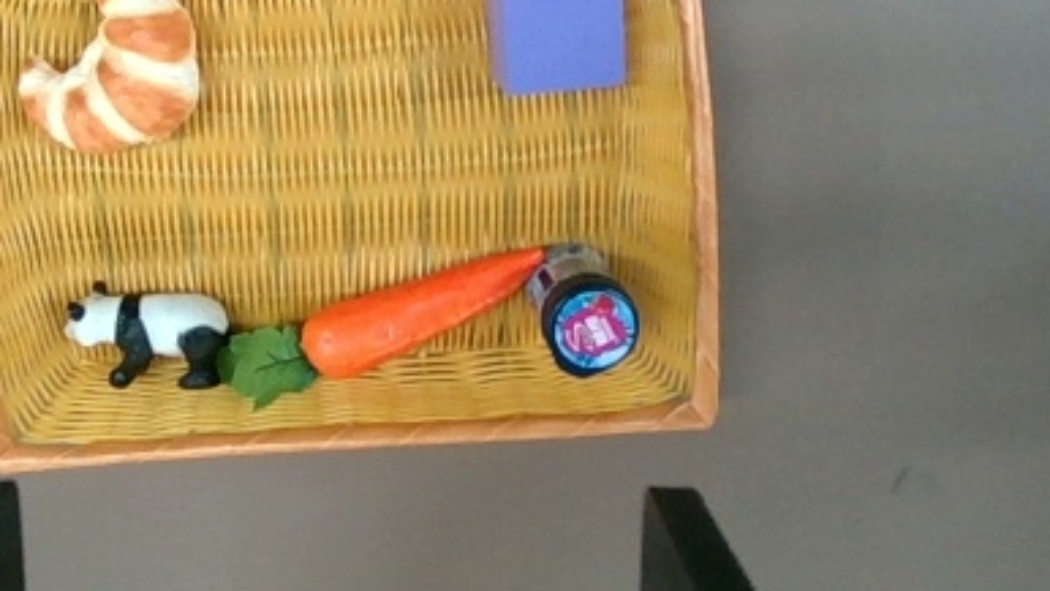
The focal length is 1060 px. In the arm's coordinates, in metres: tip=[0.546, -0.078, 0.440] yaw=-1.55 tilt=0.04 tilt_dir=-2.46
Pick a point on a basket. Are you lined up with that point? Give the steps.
Basket: at (349, 159)
Going straight down, the gripper lands at: (362, 170)
Gap right in the image ≈ -0.007 m
Gap up in the image ≈ 0.007 m
Image right, in the arm's axes = (cos(yaw), sin(yaw)) = (cos(-1.55), sin(-1.55)) = (0.021, -1.000)
Image up, in the arm's axes = (-sin(yaw), cos(yaw)) = (1.000, 0.021)
Move = gap right × image right + gap up × image up = -0.007 × (0.021, -1.000) + 0.007 × (1.000, 0.021) = (0.007, 0.007) m
Target = tip + move = (0.546, -0.078) + (0.007, 0.007) = (0.553, -0.071) m
Length of the move = √(0.007² + 0.007²) = 0.010 m
Lined up (within 0.02 m)? 0.010 < 0.02, so yes
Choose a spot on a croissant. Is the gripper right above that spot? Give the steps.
Croissant: at (131, 85)
Going straight down, the gripper lands at: (362, 170)
Gap right in the image ≈ -0.117 m
Gap up in the image ≈ 0.054 m
Image right, in the arm's axes = (cos(yaw), sin(yaw)) = (cos(-1.55), sin(-1.55)) = (0.021, -1.000)
Image up, in the arm's axes = (-sin(yaw), cos(yaw)) = (1.000, 0.021)
Move = gap right × image right + gap up × image up = -0.117 × (0.021, -1.000) + 0.054 × (1.000, 0.021) = (0.052, 0.118) m
Target = tip + move = (0.546, -0.078) + (0.052, 0.118) = (0.598, 0.040) m
Length of the move = √(0.052² + 0.118²) = 0.129 m
Lined up (within 0.02 m)? 0.129 ≥ 0.02, so no
